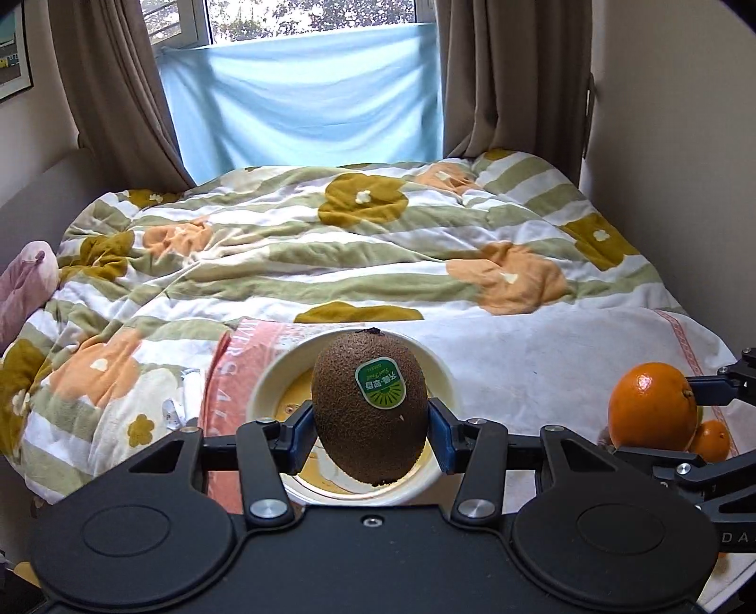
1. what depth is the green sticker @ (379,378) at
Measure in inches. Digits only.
5.1
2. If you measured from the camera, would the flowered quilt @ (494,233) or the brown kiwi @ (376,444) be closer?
brown kiwi
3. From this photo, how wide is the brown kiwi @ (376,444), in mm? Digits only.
45
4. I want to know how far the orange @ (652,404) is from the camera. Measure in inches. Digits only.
5.2
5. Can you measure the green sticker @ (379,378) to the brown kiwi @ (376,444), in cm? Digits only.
2.5
